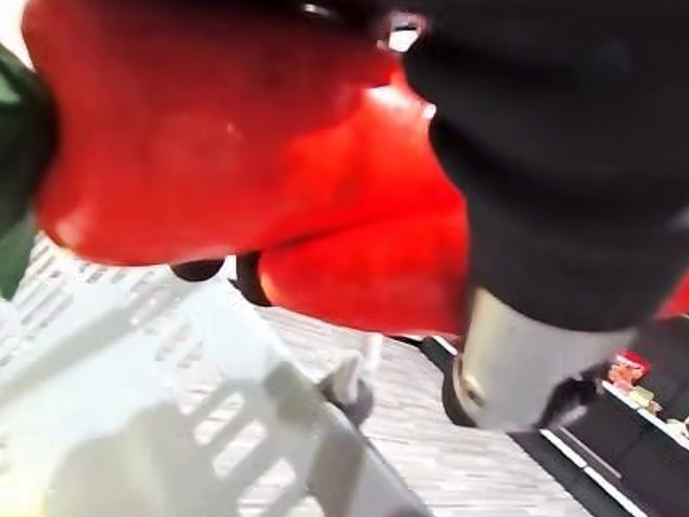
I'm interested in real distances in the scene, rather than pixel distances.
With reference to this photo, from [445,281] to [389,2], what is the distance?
56 mm

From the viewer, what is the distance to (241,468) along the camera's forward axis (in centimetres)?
16.3

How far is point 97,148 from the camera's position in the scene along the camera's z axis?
69 millimetres

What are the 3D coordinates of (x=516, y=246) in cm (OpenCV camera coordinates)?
(2.4, -0.2, 6.9)

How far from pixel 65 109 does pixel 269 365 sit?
0.13 m

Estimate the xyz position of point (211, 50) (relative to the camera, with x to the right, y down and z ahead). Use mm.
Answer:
(-21, -32, 74)

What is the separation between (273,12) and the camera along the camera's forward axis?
0.08 m

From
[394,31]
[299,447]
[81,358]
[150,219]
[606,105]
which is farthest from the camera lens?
[81,358]

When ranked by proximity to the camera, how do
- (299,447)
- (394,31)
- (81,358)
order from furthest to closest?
(81,358)
(299,447)
(394,31)

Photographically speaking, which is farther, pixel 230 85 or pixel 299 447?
pixel 299 447

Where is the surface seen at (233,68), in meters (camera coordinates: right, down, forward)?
(-0.017, -0.030, 0.076)

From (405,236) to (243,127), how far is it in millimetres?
41

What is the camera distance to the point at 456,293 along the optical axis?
10.3 centimetres

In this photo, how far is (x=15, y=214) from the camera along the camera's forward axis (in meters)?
0.07

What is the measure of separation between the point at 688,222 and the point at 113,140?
0.07 meters

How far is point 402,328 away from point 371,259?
18 mm

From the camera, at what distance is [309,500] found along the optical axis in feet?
0.49

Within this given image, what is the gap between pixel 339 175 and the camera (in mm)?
89

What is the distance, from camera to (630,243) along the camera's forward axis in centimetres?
6.2

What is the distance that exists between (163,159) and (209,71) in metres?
0.01

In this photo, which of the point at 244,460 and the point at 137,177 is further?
the point at 244,460

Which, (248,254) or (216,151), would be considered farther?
(248,254)

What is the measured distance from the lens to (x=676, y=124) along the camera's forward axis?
0.05 m
